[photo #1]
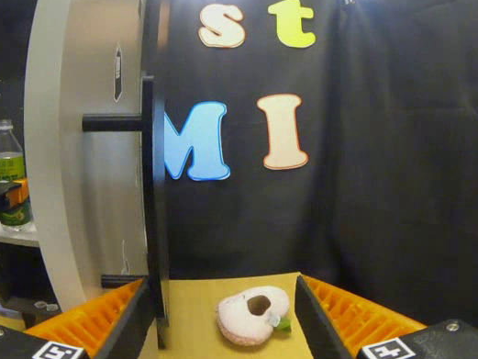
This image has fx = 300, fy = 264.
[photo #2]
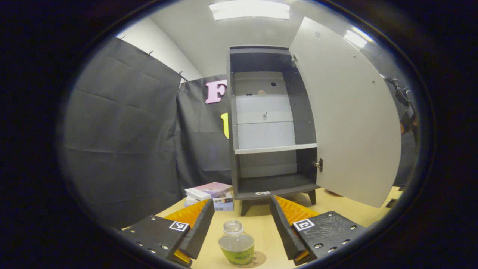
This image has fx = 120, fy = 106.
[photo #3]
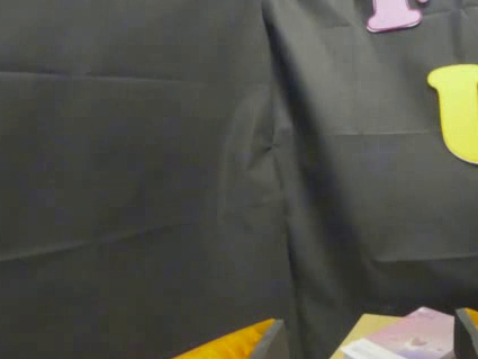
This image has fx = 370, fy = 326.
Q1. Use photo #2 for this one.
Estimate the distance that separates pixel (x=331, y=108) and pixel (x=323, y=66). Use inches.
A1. ~7.4 inches

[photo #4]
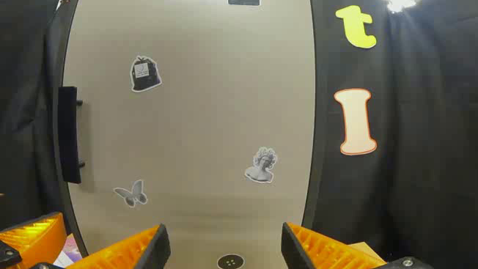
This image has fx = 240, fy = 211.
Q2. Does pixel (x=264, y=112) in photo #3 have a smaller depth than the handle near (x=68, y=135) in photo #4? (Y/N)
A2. N

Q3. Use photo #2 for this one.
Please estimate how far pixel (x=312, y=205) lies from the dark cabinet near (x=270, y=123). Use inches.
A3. ~23.7 inches

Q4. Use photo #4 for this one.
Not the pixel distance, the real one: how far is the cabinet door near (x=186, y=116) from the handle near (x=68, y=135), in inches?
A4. ~6.2 inches

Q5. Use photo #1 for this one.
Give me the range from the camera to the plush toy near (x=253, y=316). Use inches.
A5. ~23.3 inches

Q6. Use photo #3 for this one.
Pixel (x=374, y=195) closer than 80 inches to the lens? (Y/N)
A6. Y

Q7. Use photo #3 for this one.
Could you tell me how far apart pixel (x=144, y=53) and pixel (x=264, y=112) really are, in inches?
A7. ~16.6 inches

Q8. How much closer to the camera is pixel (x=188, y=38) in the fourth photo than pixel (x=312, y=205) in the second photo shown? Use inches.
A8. 5.8 inches

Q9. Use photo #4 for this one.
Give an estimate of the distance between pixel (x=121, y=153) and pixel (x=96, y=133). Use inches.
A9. ~1.9 inches

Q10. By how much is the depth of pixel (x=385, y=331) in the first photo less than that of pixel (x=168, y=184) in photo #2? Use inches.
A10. 29.6 inches

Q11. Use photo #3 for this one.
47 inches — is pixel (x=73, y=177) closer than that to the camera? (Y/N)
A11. Y

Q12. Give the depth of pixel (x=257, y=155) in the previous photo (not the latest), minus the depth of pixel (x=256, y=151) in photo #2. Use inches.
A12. 23.8 inches

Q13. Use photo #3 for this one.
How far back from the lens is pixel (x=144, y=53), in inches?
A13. ~32.6 inches

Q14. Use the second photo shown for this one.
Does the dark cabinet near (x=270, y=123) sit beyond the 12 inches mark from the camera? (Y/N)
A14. Y

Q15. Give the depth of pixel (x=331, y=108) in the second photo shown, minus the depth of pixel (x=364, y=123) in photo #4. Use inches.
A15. -24.6 inches

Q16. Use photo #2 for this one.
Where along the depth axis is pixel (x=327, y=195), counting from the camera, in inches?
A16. ~17.8 inches

